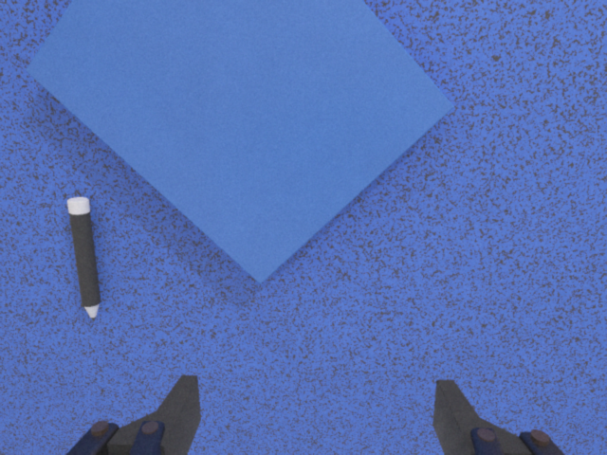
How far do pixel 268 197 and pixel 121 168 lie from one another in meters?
0.125

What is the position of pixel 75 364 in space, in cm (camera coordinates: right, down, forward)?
(-22.0, 13.2, 37.8)

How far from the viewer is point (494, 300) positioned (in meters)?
0.327

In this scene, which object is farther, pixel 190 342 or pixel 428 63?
pixel 190 342

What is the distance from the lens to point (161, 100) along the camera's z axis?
27.2 centimetres

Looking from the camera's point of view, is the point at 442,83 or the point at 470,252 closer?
the point at 442,83

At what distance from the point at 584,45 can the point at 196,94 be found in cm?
26.6

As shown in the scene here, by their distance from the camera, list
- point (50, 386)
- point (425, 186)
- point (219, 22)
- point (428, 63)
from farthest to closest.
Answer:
point (50, 386) > point (425, 186) > point (428, 63) > point (219, 22)

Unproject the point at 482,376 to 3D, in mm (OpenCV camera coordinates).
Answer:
(161, 134, 352)

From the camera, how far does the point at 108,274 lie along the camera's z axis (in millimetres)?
344

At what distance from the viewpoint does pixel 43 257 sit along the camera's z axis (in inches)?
13.52

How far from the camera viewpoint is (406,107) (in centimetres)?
26.3

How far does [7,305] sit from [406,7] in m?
0.420

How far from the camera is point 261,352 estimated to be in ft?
1.178

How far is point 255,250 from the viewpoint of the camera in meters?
0.303

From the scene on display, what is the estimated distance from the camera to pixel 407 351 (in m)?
0.348

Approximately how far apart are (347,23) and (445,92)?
0.283 ft
